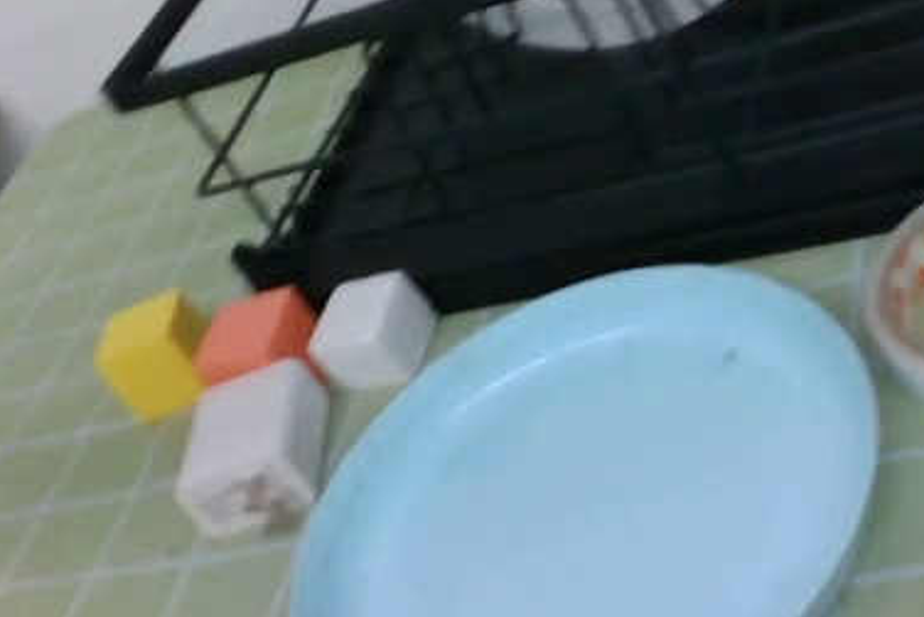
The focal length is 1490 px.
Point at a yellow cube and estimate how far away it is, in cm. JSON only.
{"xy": [148, 342], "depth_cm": 58.5}
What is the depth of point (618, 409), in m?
0.480
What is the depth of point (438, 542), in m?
0.475
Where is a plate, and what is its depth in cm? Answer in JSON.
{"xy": [591, 532], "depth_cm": 44.6}
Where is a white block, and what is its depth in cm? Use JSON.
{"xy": [377, 318], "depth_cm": 53.6}
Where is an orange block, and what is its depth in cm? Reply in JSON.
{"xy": [256, 330], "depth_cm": 55.4}
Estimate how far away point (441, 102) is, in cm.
64.8
